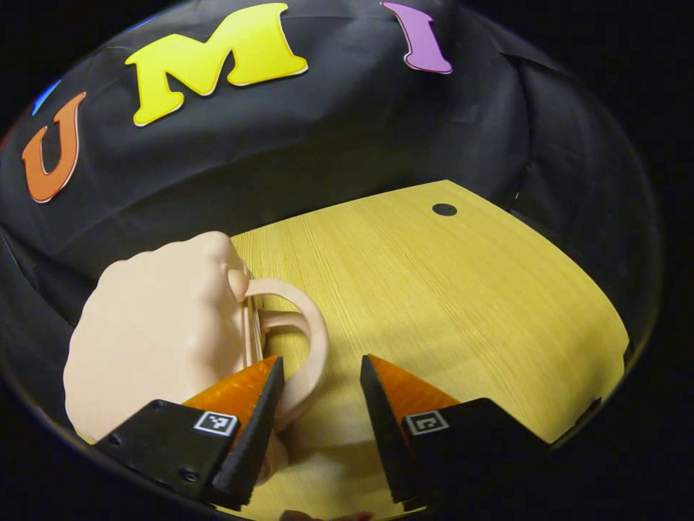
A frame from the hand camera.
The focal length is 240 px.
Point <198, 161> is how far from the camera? Approx. 320 mm
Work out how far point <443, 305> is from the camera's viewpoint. Approx. 280 mm
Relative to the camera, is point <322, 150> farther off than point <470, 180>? Nope
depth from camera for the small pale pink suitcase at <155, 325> Approx. 116 mm
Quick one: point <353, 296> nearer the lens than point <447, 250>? Yep
